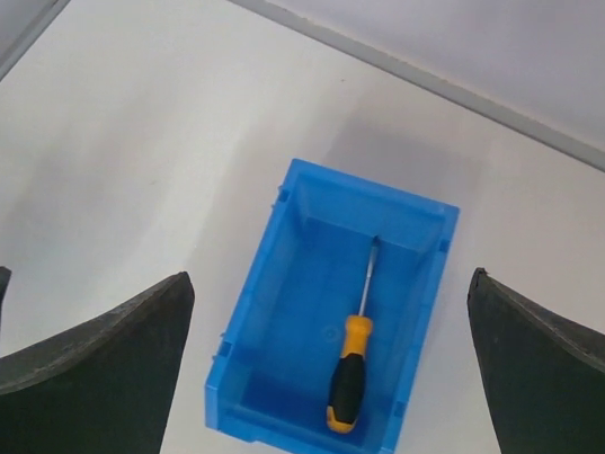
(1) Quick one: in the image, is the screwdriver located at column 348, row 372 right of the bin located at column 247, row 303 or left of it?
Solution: Right.
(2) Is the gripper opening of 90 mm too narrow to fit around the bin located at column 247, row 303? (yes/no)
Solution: Yes.
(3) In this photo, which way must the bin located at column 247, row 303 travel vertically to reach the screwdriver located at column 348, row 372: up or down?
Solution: Down.
